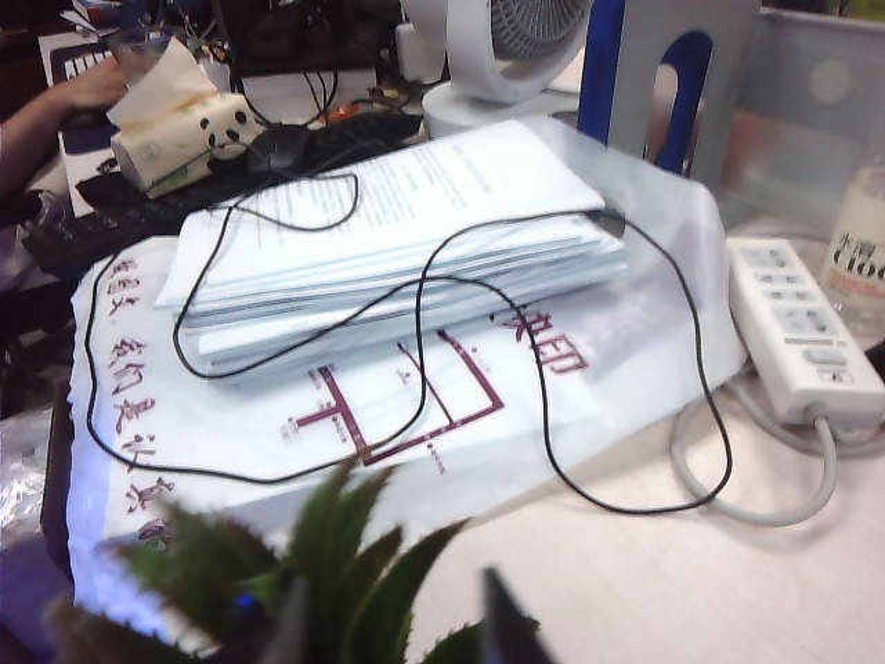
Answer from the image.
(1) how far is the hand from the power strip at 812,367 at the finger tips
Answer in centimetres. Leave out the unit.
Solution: 36.4
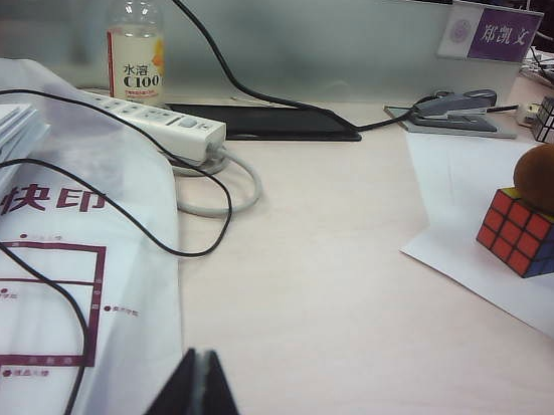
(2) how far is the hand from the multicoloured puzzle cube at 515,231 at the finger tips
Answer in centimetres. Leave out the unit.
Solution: 38.6
